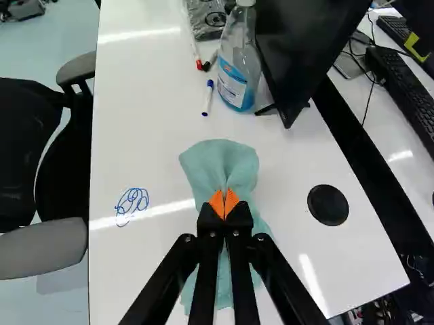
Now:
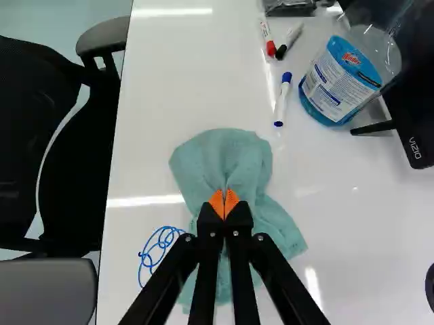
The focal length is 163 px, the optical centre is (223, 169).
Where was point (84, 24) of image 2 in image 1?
[58, 55]
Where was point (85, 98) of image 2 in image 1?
[67, 118]
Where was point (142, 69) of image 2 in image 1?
[108, 89]
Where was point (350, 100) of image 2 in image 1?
[239, 92]
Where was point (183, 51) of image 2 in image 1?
[137, 74]
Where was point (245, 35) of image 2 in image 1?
[181, 57]
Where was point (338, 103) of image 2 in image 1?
[234, 96]
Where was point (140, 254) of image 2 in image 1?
[115, 207]
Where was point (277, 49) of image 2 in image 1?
[202, 64]
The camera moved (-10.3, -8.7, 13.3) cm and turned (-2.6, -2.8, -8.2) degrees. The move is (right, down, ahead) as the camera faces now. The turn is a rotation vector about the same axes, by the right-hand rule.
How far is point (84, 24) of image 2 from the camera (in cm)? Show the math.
Same point in image 1: (58, 55)
Lens distortion: too large to triangulate
Estimated depth ≈ 151.3 cm
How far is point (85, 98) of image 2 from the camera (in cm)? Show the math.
Same point in image 1: (67, 118)
Lens distortion: small
Corrected for the turn = (67, 118) rotated by (2.6, 2.8, 8.2) degrees = (88, 91)
Parallax in y = 91 − 98 = -7 px, too small to triangulate
Estimated depth ≈ 54.4 cm
